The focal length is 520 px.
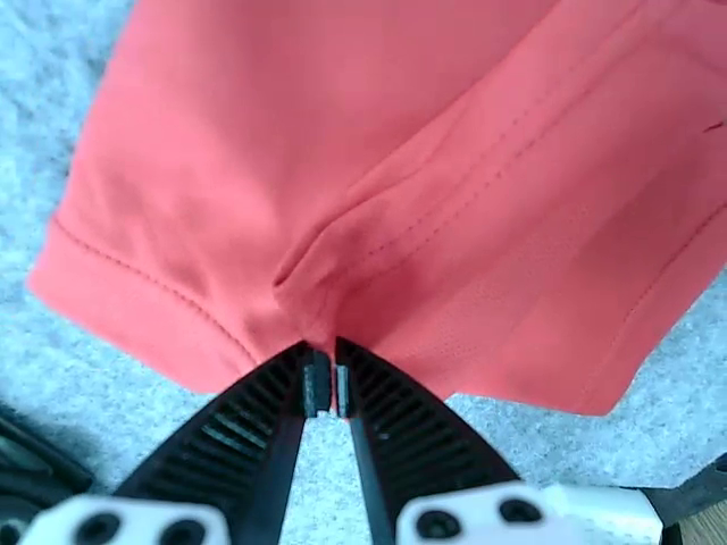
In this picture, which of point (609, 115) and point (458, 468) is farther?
point (609, 115)

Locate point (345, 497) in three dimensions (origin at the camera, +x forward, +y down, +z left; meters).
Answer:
(0.237, 0.105, 0.002)

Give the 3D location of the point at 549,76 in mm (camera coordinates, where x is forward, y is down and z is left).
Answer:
(135, -50, -52)

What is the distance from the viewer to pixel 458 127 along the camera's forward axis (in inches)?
5.41

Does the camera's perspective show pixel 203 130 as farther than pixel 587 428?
No

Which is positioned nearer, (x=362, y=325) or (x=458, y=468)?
(x=458, y=468)

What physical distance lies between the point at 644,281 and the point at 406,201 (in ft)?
0.328

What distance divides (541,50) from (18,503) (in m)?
0.235

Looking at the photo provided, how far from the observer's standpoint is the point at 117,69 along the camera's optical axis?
0.126 m

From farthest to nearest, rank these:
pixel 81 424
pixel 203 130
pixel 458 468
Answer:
pixel 81 424
pixel 203 130
pixel 458 468

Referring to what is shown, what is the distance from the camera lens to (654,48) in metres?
0.135

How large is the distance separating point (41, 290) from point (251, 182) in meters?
0.066

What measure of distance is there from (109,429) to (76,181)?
0.115 metres

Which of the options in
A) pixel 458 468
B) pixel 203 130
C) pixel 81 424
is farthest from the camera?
pixel 81 424

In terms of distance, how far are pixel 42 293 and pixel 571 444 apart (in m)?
0.212

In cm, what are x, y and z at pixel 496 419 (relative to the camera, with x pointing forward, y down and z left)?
(21.7, 6.4, -6.2)

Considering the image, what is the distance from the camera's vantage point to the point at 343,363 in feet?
0.400

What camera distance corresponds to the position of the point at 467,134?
13.7 centimetres

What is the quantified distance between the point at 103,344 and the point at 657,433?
9.09 inches

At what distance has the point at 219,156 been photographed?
0.134 meters

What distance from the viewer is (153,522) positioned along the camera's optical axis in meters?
0.071

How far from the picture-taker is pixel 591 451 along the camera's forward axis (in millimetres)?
230

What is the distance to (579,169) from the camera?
0.147m
